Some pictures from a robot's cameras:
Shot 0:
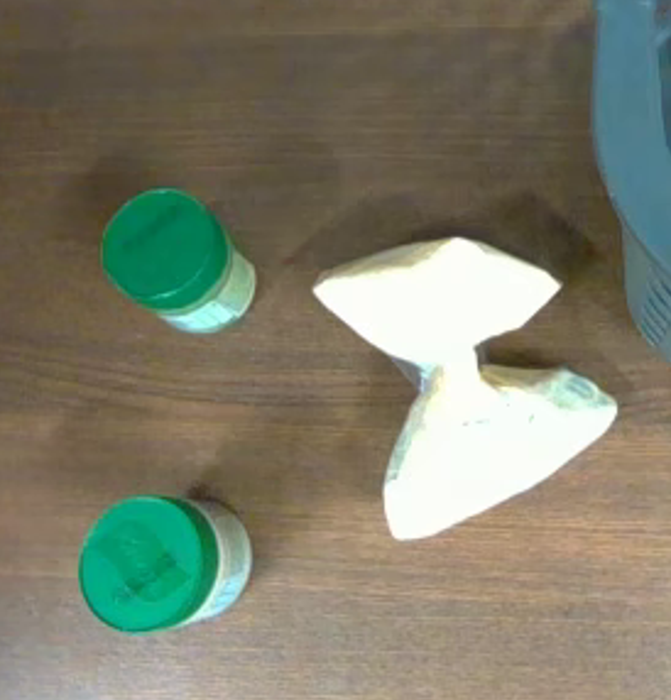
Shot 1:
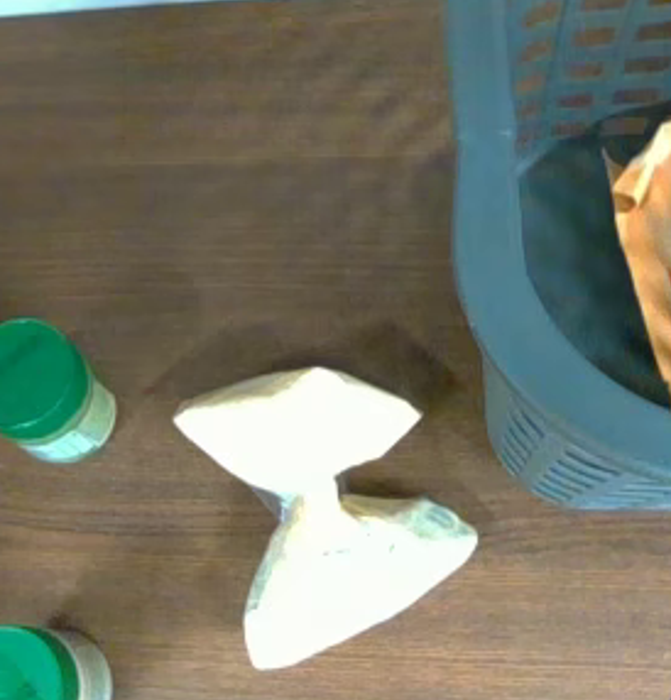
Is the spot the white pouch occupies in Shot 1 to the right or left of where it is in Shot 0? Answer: left
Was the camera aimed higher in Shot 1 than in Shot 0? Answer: yes
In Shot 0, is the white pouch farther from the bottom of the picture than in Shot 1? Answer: yes
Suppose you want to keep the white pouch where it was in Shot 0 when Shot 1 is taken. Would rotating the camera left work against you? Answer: no
